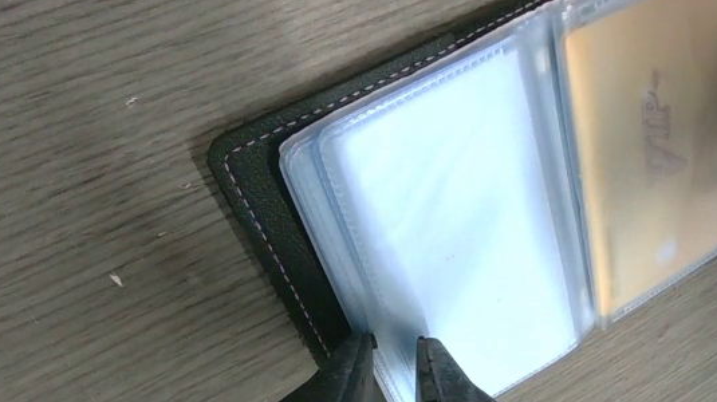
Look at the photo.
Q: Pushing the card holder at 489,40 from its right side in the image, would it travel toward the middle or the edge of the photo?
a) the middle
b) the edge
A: a
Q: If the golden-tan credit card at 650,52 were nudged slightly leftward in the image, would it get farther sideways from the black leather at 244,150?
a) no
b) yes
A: a
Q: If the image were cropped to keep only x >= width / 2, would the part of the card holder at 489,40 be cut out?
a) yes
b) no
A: b
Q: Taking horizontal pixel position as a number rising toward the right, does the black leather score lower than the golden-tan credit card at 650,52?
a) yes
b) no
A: a
